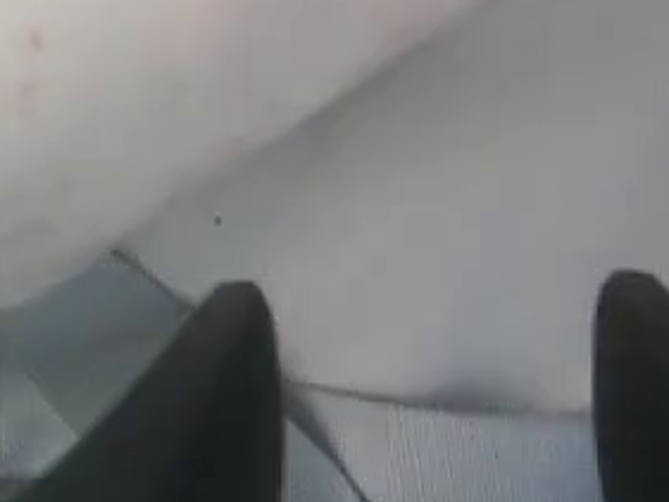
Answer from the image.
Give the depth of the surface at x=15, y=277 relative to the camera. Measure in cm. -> The surface at x=15, y=277 lies at roughly 25.7 centimeters from the camera.
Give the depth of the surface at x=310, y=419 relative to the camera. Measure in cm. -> The camera sees the surface at x=310, y=419 at a depth of 29.3 centimeters.
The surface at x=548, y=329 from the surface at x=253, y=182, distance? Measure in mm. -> As the crow flies, the surface at x=548, y=329 to the surface at x=253, y=182 is 75 millimeters.
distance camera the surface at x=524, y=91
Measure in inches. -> The distance from the camera to the surface at x=524, y=91 is 10.3 inches.
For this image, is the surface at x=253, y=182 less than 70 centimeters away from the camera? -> Yes.
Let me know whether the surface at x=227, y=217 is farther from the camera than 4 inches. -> Yes.
